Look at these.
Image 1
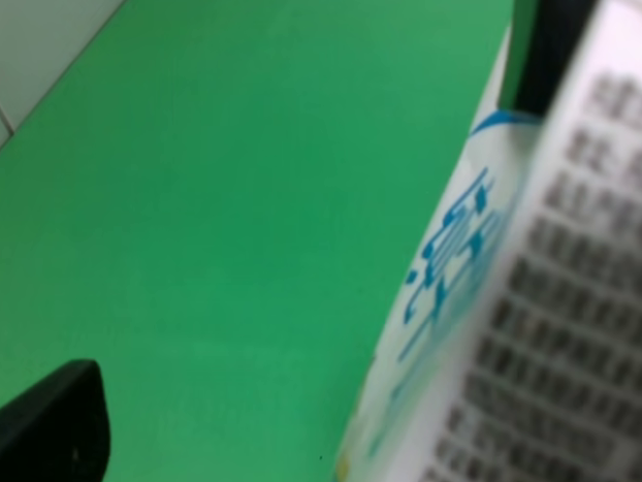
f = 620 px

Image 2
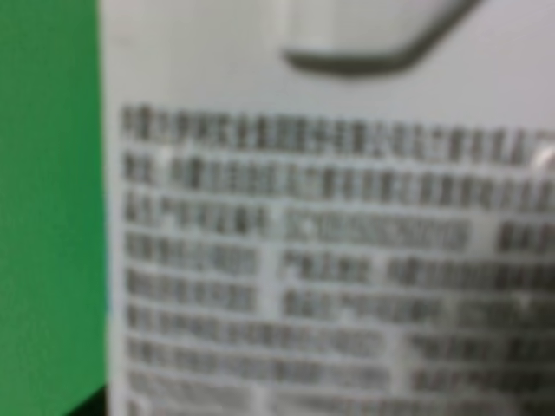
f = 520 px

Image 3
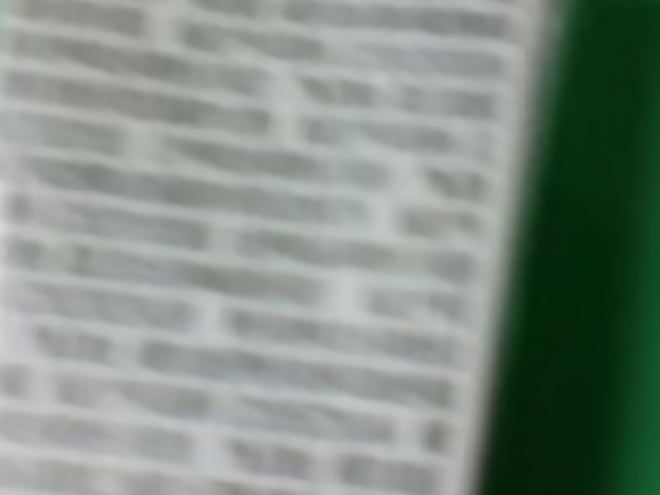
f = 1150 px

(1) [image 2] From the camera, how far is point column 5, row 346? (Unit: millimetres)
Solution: Around 146mm
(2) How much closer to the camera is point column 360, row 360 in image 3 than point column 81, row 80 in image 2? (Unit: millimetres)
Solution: 85mm
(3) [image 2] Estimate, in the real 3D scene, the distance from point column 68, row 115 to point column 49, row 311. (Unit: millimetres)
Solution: Around 59mm
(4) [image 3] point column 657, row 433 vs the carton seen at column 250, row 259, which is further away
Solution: Point column 657, row 433
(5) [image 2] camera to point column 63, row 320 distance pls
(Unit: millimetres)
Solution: Around 148mm
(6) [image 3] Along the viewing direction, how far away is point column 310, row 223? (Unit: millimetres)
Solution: Around 80mm
